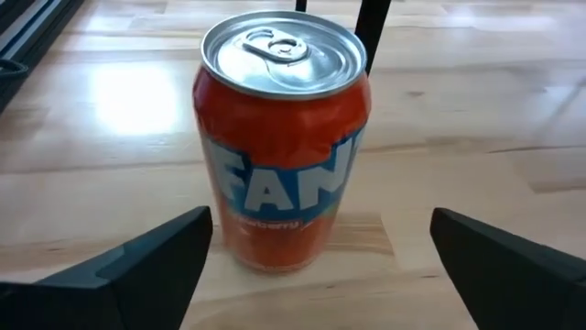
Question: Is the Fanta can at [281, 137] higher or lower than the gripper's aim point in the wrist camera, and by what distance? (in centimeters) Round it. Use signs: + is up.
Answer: 3

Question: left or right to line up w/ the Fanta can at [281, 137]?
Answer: left

